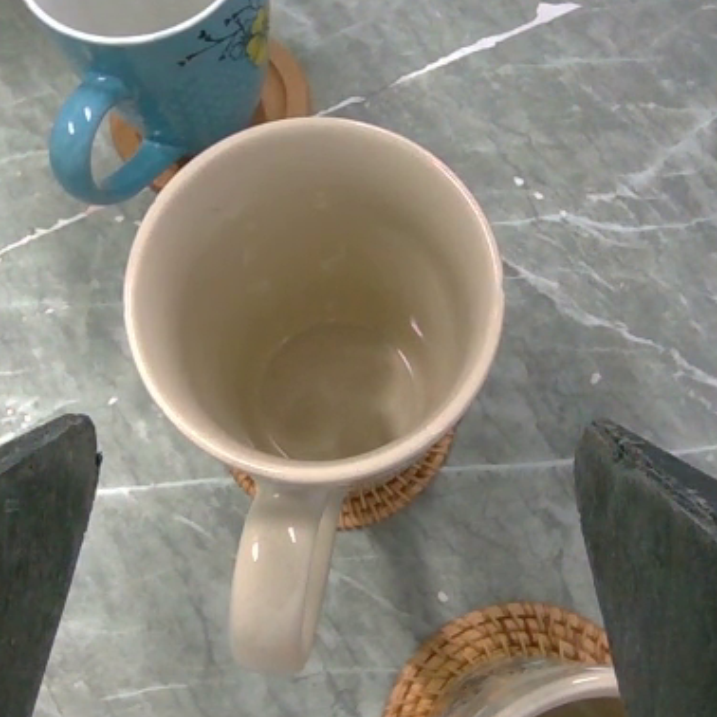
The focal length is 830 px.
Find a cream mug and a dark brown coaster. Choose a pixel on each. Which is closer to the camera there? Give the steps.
Cream mug: at (313, 262), depth: about 27.0 cm
Dark brown coaster: at (287, 91), depth: about 37.4 cm
Comparison: 27.0 < 37.4
Closer: cream mug
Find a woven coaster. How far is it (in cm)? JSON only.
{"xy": [520, 628], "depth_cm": 31.0}
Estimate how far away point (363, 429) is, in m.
0.327
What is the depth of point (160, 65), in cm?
27.2
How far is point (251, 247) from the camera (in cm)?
24.3
